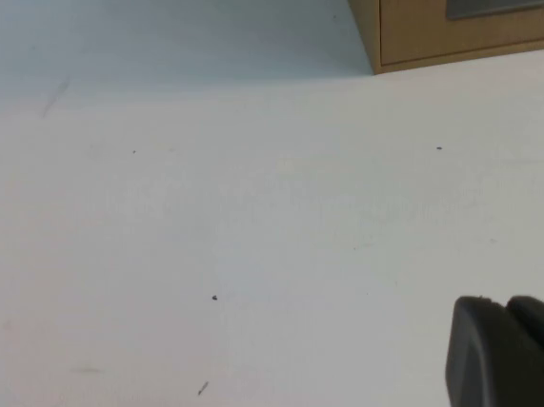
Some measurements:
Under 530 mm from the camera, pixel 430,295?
Yes.

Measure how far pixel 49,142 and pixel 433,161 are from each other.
Approximately 269 mm.

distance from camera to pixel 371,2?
Approximately 399 mm.

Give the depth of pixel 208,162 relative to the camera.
Approximately 378 mm.

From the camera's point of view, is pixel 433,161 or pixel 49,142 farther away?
Pixel 49,142.

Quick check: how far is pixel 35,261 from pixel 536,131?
Approximately 297 mm.

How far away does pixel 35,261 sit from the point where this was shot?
Approximately 329 mm.

